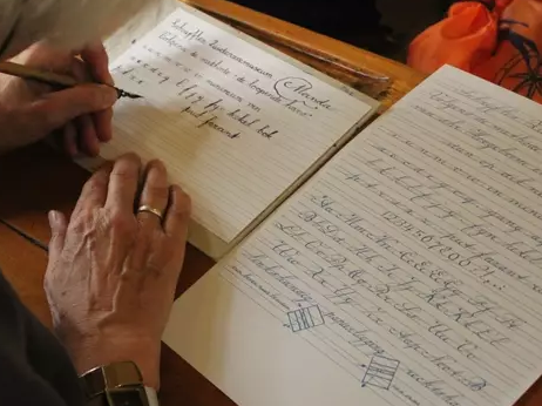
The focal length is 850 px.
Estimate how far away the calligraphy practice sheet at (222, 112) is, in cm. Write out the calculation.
Edge pixels: (122, 28), (295, 188)
True size ≈ 24.5 cm
Size in the image = √((295 - 122)² + (188 - 28)²) = 236 px
Depth = focal length · true size / size in the image = 850 · 24.5 / 236 = 88.2 cm
